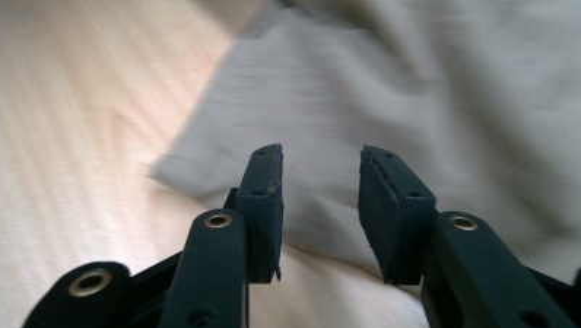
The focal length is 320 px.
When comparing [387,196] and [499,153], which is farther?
[499,153]

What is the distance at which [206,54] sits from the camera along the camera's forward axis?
221mm

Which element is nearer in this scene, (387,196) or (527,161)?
(387,196)

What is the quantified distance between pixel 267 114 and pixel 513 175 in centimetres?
14.9

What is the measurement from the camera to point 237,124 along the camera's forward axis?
202 millimetres

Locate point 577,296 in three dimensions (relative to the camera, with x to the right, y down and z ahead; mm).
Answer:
(57, 26, 61)

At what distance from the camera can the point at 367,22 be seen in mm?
217

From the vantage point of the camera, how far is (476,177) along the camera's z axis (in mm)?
181

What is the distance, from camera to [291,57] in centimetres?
21.7

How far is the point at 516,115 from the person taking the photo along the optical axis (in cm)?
18.3

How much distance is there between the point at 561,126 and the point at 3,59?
35.3cm

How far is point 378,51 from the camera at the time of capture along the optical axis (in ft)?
0.70

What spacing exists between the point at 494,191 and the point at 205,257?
0.18 metres

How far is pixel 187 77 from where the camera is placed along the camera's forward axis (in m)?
0.21

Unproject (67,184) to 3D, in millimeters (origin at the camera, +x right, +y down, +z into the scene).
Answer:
(-127, 12, 181)

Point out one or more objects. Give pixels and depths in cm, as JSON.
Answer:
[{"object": "hem", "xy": [168, 168], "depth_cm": 18.6}]

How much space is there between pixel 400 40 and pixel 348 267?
151 millimetres
